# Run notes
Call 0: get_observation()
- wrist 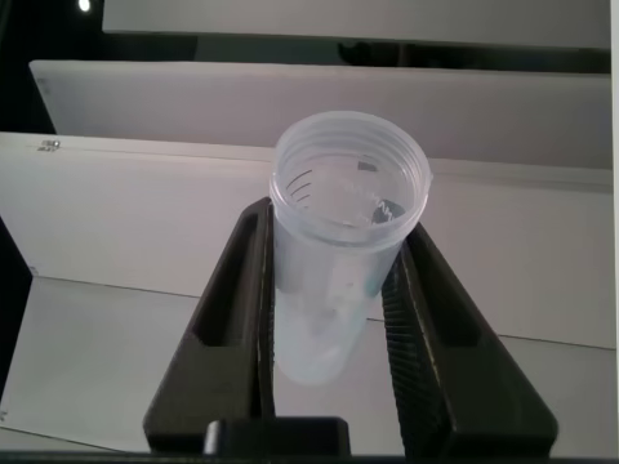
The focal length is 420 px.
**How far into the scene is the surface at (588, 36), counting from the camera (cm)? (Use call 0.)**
About 128.7 centimeters from the camera.

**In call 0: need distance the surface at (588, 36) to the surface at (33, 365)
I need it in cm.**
My estimate is 189.3 centimeters.

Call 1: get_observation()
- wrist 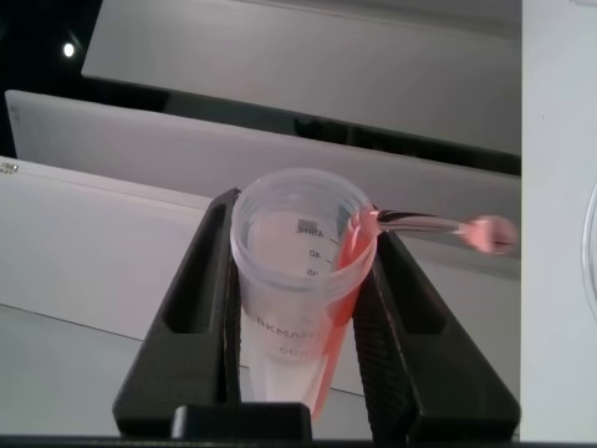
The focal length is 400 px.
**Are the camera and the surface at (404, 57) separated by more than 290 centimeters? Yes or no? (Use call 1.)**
No.

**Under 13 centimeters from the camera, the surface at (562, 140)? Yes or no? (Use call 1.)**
No.

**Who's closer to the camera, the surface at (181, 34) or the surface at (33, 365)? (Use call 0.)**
The surface at (33, 365) is nearer.

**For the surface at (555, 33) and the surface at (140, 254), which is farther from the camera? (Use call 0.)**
It would be the surface at (555, 33).

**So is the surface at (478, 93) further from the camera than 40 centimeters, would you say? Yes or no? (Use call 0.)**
Yes.

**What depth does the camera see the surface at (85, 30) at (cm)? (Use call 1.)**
Approximately 191.1 centimeters.

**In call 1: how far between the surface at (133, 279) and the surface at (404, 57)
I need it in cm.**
~119.3 centimeters

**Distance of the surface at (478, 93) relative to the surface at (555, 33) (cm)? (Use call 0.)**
Just about 58.4 centimeters.

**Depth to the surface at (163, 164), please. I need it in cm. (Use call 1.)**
The depth is 109.2 centimeters.

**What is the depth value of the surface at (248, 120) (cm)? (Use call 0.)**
Roughly 106.4 centimeters from the viewpoint.

